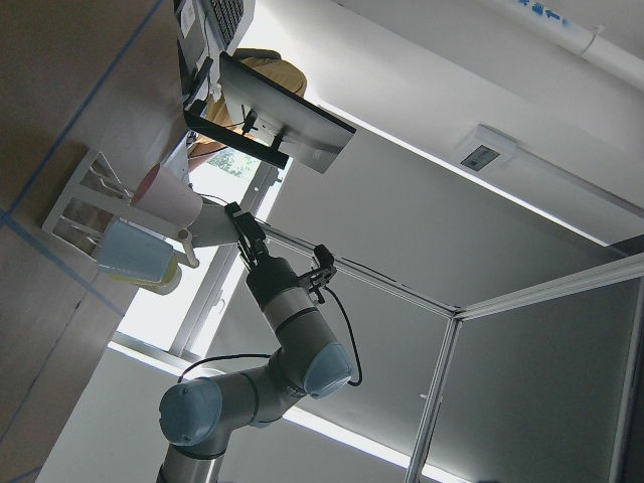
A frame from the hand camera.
The spot at pixel (x=113, y=265) lies at roughly 0.64 m from the camera.
Compared with the spot at pixel (x=517, y=112), the spot at pixel (x=317, y=222) is farther from the lens by 0.42 m.
Given the spot at pixel (x=20, y=419) and the spot at pixel (x=387, y=111), the farther one from the lens is the spot at pixel (x=387, y=111).
The depth at the spot at pixel (x=182, y=24) is 0.87 m.
Measured in 3D, the distance from the spot at pixel (x=533, y=419) to the spot at pixel (x=517, y=112) is 1.74 m.
The spot at pixel (x=533, y=419) is at a depth of 2.72 m.
Taking depth into account, the spot at pixel (x=113, y=265) and the spot at pixel (x=182, y=24) are 0.49 m apart.
